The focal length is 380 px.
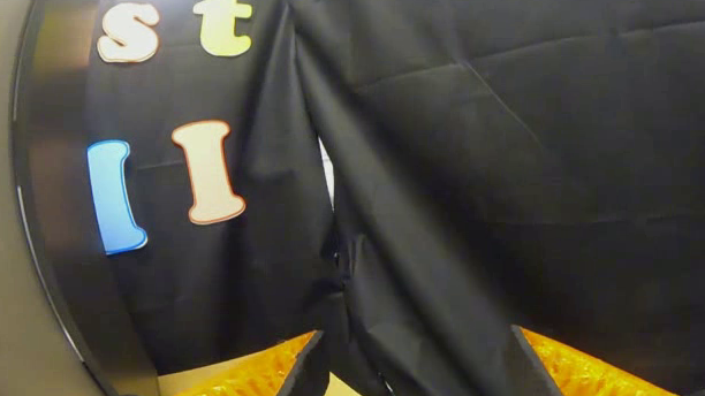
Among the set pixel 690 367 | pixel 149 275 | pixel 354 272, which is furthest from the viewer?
pixel 354 272

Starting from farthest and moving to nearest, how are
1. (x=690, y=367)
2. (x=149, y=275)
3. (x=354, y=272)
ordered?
(x=354, y=272) > (x=149, y=275) > (x=690, y=367)

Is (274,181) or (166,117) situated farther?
(274,181)

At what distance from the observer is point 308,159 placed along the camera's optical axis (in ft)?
3.52

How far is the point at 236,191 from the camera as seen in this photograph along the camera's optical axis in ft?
3.31

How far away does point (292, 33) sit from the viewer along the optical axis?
1.12 metres

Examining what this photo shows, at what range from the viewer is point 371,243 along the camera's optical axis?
101.3cm

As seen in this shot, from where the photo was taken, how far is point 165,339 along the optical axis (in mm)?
801

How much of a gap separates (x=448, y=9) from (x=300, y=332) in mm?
1064

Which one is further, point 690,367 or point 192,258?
point 192,258

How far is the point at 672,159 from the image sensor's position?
0.40 m

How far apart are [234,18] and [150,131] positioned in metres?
0.51

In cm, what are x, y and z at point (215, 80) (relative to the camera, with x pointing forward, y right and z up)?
(98.7, -41.7, 38.6)

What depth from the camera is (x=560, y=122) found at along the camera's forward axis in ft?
1.77

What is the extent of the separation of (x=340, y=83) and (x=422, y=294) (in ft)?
2.16

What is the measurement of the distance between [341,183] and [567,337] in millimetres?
732

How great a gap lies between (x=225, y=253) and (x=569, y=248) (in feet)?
2.76

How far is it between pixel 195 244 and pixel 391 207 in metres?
0.53

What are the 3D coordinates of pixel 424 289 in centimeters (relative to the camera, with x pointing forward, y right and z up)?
(81.5, 16.2, -24.3)

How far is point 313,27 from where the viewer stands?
1.03m

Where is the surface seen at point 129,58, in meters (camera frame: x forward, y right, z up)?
(0.805, -0.632, 0.415)

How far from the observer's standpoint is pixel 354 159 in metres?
0.95

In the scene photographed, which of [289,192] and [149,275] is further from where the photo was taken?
[289,192]
